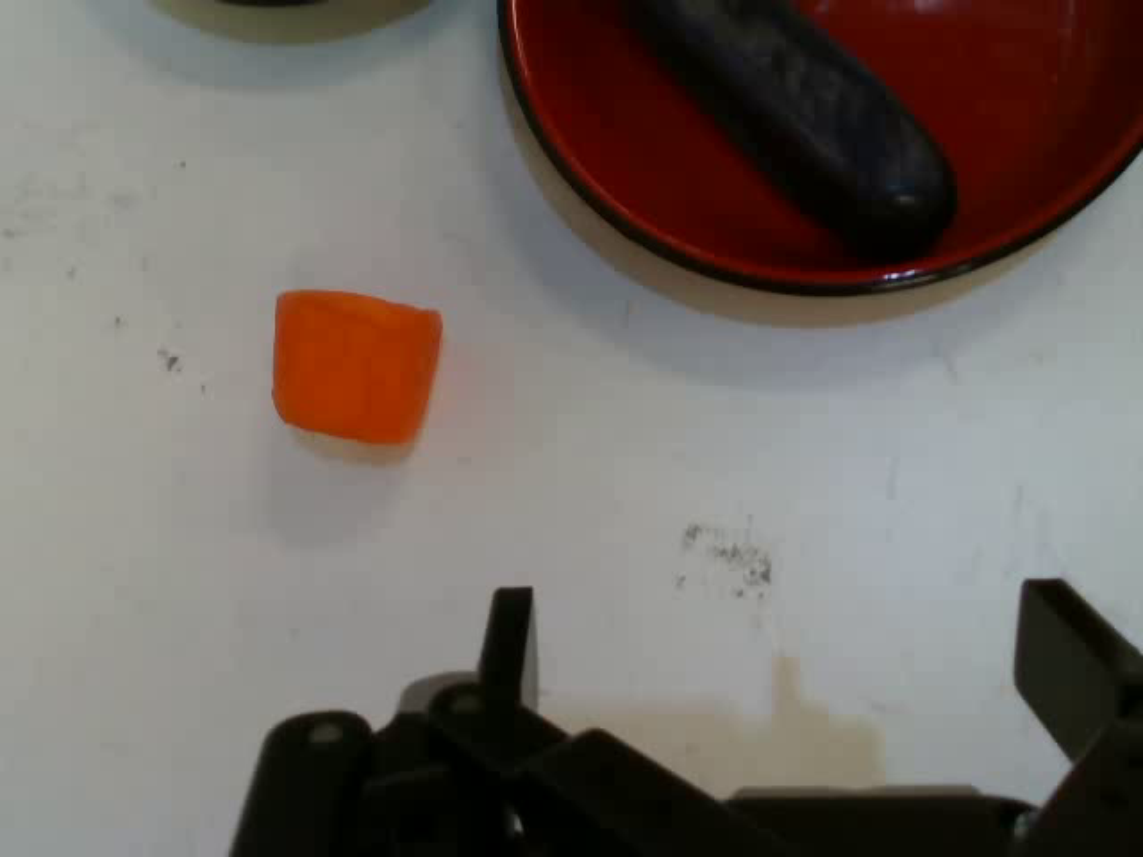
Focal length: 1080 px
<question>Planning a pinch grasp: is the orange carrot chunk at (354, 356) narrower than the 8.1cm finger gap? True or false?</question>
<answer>true</answer>
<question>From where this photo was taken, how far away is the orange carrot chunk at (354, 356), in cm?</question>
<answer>Roughly 37.5cm from the viewpoint.</answer>
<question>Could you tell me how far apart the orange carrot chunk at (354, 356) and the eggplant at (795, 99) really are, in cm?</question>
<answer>About 17.6cm.</answer>
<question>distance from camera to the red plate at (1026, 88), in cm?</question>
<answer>The camera is 40.1cm from the red plate at (1026, 88).</answer>
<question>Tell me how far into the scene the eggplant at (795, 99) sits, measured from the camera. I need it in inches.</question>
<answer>14.7in or so.</answer>
